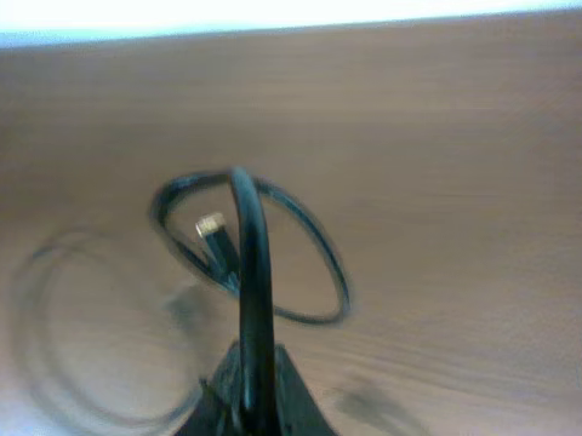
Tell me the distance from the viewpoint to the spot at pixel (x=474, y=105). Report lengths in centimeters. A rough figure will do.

42cm

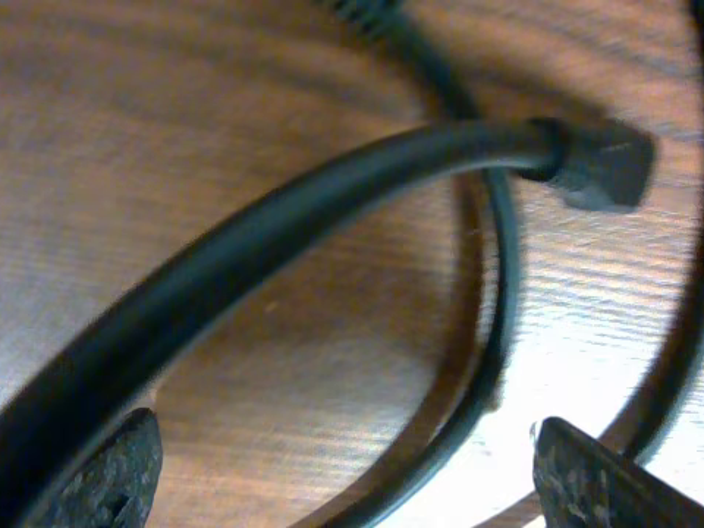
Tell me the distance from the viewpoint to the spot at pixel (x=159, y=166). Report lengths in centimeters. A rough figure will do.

9cm

